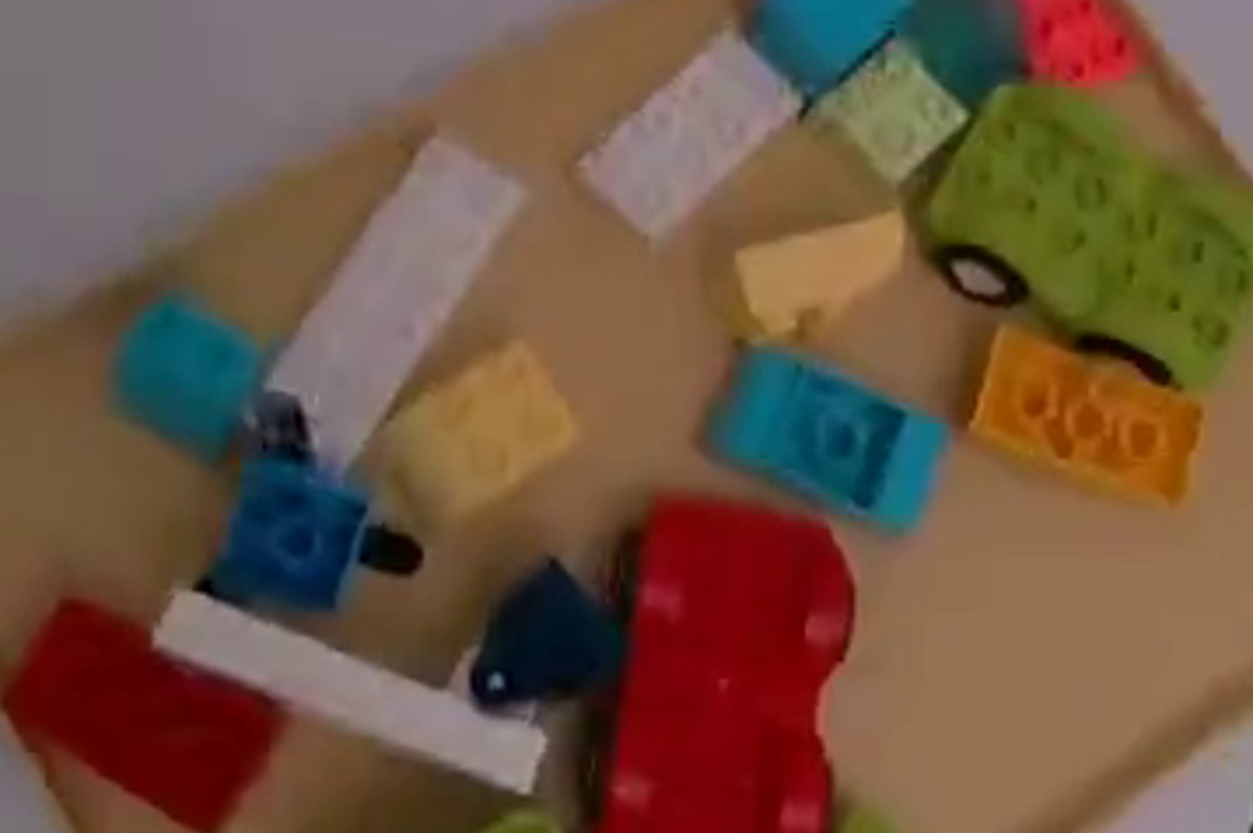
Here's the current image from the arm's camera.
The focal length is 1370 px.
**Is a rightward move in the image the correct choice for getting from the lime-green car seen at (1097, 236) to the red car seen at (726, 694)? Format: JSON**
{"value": "no"}

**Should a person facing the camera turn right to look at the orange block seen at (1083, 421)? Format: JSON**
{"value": "no"}

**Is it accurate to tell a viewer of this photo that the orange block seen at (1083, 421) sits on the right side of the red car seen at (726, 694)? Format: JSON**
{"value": "yes"}

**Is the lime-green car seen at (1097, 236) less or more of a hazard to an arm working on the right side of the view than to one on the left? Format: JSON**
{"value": "more"}

